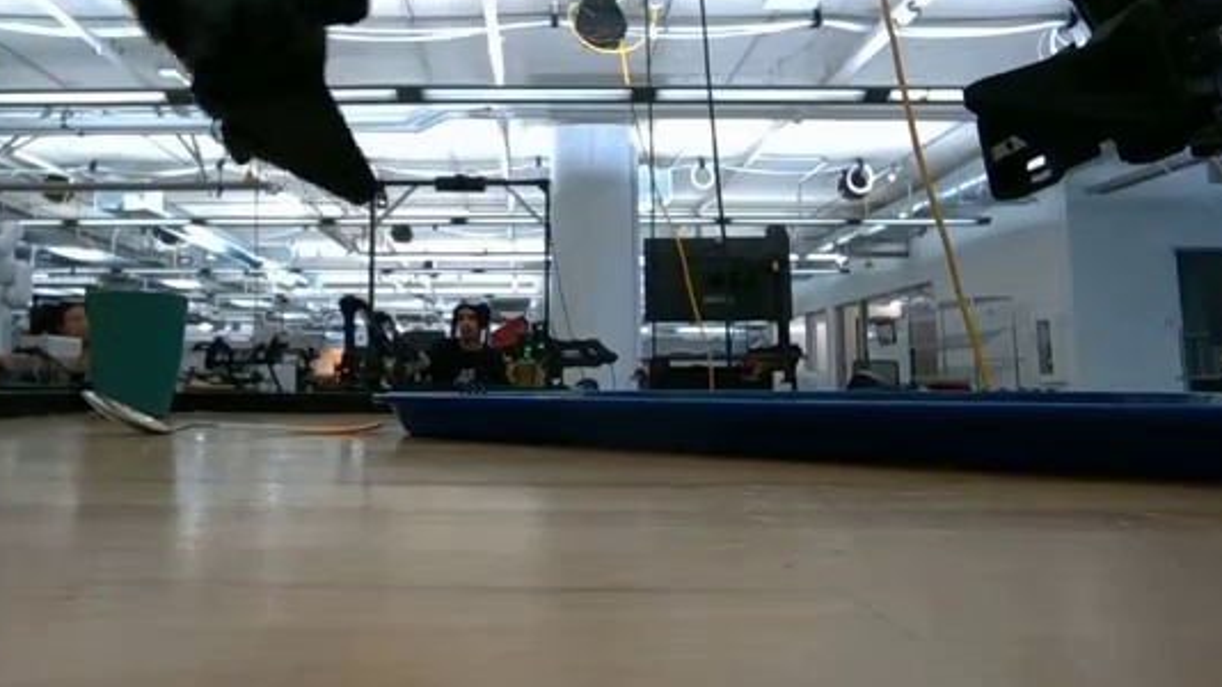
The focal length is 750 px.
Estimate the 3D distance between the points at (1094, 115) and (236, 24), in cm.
38.4
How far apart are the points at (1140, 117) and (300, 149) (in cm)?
37.9
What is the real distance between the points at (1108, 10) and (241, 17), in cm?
42.1
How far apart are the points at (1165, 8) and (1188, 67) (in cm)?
5.5
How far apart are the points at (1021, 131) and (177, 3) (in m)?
0.375
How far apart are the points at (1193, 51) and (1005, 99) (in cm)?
7.0
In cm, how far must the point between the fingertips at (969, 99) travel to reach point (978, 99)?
0.5
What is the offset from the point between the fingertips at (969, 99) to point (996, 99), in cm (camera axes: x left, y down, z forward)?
-0.9, 0.2, -0.6
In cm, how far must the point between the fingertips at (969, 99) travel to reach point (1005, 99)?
1.4
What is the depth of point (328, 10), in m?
0.405
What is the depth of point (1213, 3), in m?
0.331
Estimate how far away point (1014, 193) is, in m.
0.418
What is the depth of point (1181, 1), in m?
0.343
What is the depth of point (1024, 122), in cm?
34.3
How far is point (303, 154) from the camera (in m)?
0.364
